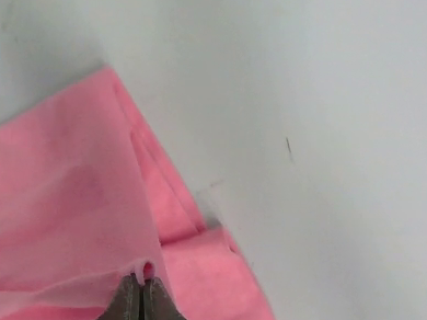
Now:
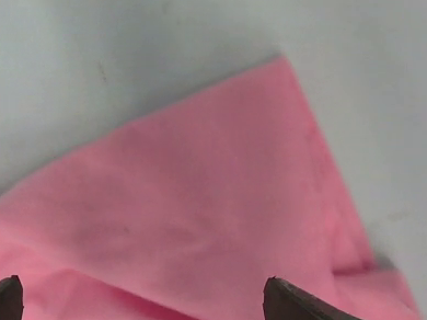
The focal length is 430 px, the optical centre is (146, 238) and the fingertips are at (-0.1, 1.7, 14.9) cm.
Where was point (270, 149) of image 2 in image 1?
[103, 142]
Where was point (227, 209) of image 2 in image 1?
[59, 198]
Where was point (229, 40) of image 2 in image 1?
[61, 54]
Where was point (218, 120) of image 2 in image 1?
[57, 122]
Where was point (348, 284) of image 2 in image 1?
[177, 249]
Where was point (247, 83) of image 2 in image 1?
[79, 91]
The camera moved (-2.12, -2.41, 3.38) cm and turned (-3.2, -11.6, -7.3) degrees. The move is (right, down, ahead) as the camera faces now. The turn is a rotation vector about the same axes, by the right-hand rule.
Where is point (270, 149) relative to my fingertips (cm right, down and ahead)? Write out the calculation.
In image 1: (103, 142)
Lens distortion: small
Without the rotation = (103, 142) rotated by (3.2, 11.6, 7.3) degrees = (205, 117)
Parallax in x = 205 - 270 = -65 px
Pixels from centre = 205 - 146 = 59 px
Depth = (focal length * move right - pixels from centre * move ahead) / parallax = (430 * (-2.12) - 59 * 3.38) / (-65) = (-911.6 - 199.42) / (-65) = -1111.02 / (-65) = 17.1 cm
Right of the camera = (x - centre x) * depth / focal length = (270 - 146) * 17.1 / 430 = 4.9 cm
Down from the camera = (y - centre y) * depth / focal length = (149 - 238) * 17.1 / 430 = -3.5 cm
Offset = (right, down, depth) - fingertips = (4.9, -3.5, 17.1) - (-0.1, 1.7, 14.9) = (5.0, -5.2, 2.2) cm
Is that point where the fingertips would close? no
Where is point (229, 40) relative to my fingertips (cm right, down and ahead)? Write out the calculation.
In image 1: (61, 54)
Lens distortion: small
Without the rotation = (61, 54) rotated by (3.2, 11.6, 7.3) degrees = (174, 24)
Parallax in x = 174 - 229 = -55 px
Pixels from centre = 174 - 146 = 28 px
Depth = (focal length * move right - pixels from centre * move ahead) / parallax = (430 * (-2.12) - 28 * 3.38) / (-55) = (-911.6 - 94.64) / (-55) = -1006.24 / (-55) = 18.3 cm
Right of the camera = (x - centre x) * depth / focal length = (229 - 146) * 18.3 / 430 = 3.5 cm
Down from the camera = (y - centre y) * depth / focal length = (40 - 238) * 18.3 / 430 = -8.4 cm
Offset = (right, down, depth) - fingertips = (3.5, -8.4, 18.3) - (-0.1, 1.7, 14.9) = (3.6, -10.1, 3.4) cm
Is that point where the fingertips would close? no
